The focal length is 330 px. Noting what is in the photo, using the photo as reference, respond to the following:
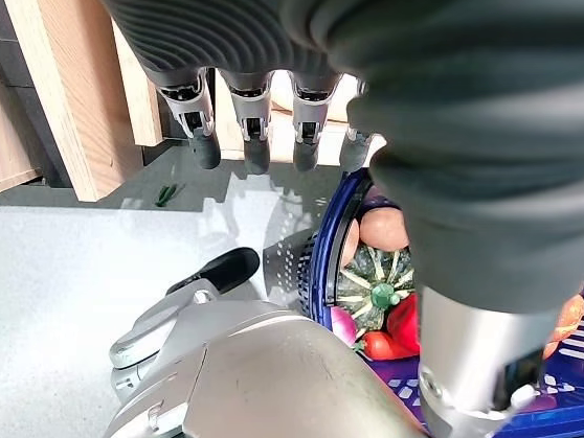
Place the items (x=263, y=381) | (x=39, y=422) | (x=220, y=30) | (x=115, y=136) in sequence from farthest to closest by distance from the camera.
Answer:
(x=39, y=422), (x=115, y=136), (x=263, y=381), (x=220, y=30)

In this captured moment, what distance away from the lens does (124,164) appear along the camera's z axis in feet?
1.076

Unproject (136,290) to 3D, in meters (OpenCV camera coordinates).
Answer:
(-0.312, 0.143, 0.643)

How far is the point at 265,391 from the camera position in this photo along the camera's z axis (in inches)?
3.93

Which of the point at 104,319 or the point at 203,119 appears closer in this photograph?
the point at 203,119

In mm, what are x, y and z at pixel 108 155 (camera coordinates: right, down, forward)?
(-163, -56, 292)

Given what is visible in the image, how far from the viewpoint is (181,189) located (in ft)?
2.194

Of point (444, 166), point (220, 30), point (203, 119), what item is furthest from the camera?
point (203, 119)

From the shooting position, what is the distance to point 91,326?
627 millimetres

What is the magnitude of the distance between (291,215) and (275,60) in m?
0.620

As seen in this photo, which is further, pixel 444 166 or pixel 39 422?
pixel 39 422

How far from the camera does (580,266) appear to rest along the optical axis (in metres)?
0.051

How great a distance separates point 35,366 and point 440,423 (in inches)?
31.23

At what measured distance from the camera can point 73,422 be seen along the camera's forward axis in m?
0.613

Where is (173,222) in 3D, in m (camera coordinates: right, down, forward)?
(-0.243, 0.007, 0.663)

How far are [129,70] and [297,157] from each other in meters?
0.151

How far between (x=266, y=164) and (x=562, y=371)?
0.533 m

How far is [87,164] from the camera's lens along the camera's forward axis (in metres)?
0.259

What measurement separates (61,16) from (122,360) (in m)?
0.245

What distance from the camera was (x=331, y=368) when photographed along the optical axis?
0.106 meters

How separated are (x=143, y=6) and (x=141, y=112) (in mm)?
213

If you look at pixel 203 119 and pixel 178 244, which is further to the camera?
pixel 178 244

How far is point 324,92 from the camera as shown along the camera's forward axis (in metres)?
0.137
